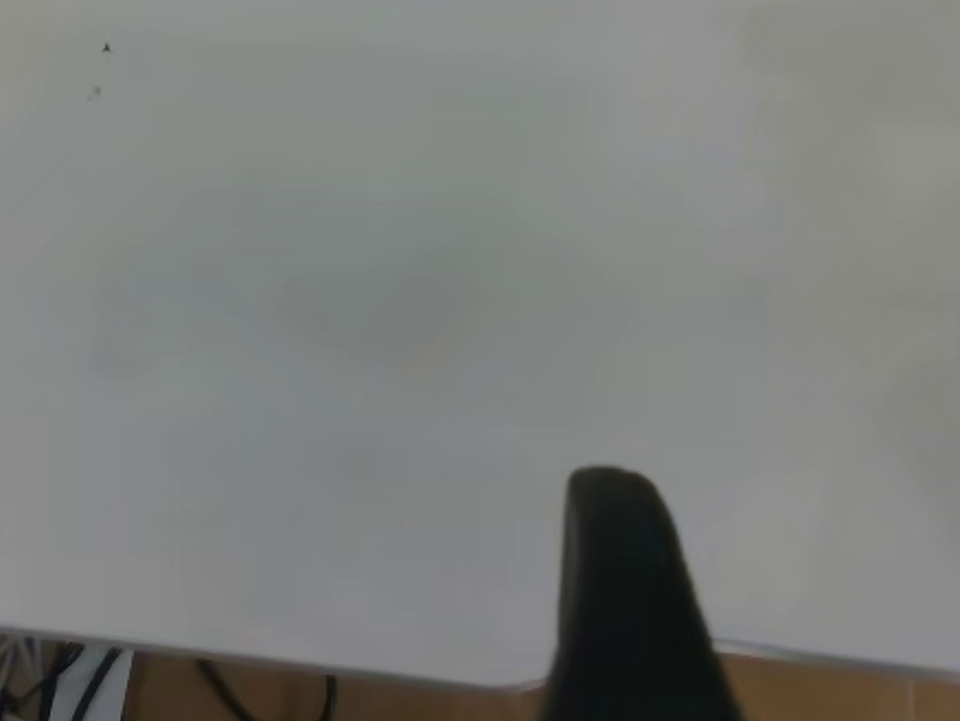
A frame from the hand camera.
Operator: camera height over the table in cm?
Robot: 47.2
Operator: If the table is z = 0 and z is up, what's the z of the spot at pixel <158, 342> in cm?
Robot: 0.0
